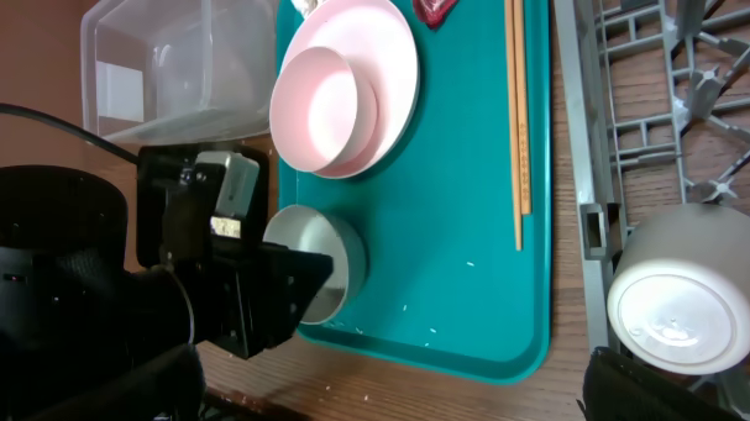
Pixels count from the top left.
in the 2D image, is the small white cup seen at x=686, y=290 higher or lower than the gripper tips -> higher
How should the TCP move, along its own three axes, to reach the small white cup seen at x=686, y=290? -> right: 12.8 cm, down: 2.8 cm and forward: 7.4 cm
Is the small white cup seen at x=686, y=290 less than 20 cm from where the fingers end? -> yes
